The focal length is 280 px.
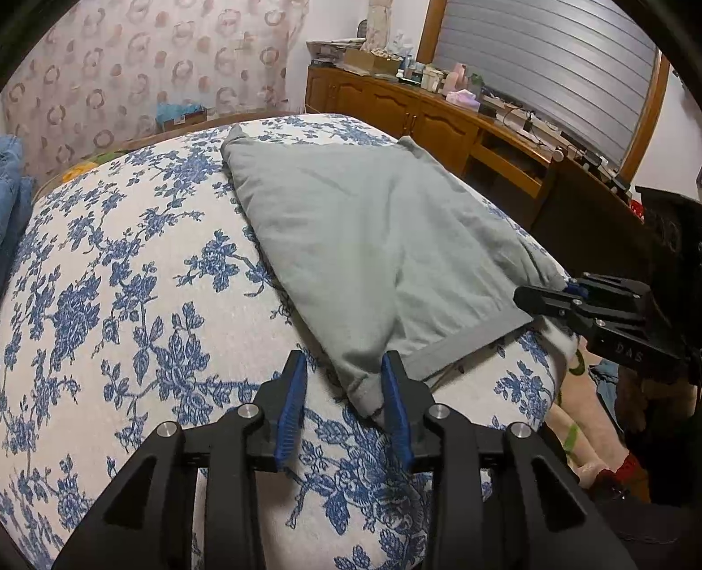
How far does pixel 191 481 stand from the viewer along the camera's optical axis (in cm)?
5.7

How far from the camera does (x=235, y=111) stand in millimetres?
1613

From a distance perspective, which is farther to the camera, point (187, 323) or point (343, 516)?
point (187, 323)

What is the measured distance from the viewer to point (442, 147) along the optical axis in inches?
47.46

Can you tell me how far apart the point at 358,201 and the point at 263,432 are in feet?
0.601

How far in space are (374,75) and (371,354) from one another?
6.002 ft

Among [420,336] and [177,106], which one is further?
[177,106]

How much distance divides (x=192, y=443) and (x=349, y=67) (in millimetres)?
2052

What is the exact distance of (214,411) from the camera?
4.23 inches

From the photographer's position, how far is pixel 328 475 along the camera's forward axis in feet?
0.324

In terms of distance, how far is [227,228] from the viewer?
7.41 inches

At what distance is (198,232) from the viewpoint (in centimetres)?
18.0

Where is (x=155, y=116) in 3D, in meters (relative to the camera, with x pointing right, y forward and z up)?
(-1.299, 1.254, 1.160)

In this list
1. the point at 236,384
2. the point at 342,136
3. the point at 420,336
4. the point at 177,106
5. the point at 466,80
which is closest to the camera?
the point at 236,384

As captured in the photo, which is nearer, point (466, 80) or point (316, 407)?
point (316, 407)

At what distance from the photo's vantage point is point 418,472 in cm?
6.3

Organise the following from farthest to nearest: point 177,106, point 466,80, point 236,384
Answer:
1. point 177,106
2. point 466,80
3. point 236,384

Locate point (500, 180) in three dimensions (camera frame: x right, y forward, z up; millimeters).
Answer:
(760, 1194, 538)

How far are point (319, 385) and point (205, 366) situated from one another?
0.191 ft

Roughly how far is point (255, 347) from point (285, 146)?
236 mm

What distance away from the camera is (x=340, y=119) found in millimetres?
405

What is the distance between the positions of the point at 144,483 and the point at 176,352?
0.087m

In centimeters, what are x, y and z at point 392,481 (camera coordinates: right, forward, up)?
(1.9, 10.1, -8.8)
